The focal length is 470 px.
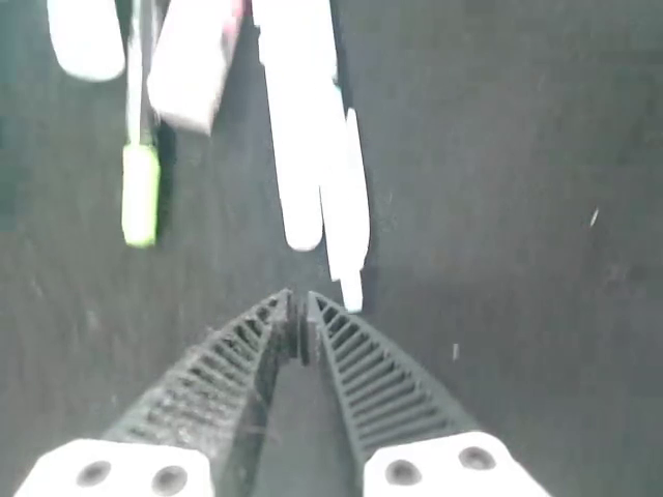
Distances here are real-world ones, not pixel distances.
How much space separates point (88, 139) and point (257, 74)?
0.201 ft

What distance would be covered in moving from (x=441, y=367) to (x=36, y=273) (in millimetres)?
133

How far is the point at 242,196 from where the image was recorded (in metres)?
0.155

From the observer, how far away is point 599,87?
0.156 m

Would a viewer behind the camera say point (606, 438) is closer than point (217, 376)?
No

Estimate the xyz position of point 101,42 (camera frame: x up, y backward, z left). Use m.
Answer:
(0.069, -0.164, 0.078)

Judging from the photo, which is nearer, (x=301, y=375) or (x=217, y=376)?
(x=217, y=376)

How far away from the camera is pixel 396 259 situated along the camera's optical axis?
0.495 feet

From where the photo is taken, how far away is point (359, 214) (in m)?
0.152

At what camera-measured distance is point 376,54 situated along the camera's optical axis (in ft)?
0.529

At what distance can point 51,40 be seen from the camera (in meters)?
0.167

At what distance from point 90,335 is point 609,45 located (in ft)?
0.642

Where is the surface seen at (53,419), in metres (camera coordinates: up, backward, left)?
(-0.055, -0.145, 0.084)

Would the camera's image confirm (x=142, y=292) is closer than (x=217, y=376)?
No

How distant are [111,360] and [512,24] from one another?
17.2 centimetres

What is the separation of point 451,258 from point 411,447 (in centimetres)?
8.1

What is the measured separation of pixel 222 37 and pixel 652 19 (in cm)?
14.6

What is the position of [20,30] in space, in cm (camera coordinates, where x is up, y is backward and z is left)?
(7.6, -16.8, 11.0)

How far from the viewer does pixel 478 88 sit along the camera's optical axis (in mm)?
158

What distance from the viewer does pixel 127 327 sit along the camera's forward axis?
14.9 centimetres

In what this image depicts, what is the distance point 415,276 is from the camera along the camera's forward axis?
150mm
